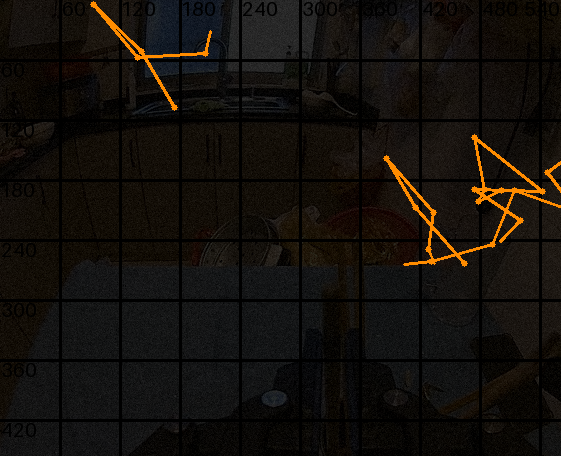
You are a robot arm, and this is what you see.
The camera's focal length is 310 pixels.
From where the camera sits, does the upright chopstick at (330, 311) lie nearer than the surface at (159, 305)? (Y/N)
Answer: Y
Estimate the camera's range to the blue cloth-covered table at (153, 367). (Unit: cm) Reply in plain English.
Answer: Approximately 32.1 centimeters.
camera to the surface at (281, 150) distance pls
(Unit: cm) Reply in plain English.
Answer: I'd estimate 134.3 centimeters.
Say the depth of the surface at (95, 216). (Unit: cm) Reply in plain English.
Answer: About 145.8 centimeters from the camera.
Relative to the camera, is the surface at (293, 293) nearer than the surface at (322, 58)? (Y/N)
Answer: Y
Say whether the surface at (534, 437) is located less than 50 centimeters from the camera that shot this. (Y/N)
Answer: Y
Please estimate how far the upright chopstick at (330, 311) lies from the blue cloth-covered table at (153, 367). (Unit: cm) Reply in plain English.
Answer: My estimate is 30.2 centimeters.
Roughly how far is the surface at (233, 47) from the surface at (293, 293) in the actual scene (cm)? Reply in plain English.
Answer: Best guess: 173.9 centimeters.
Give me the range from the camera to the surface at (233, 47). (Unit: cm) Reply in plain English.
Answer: Maybe 166.4 centimeters.
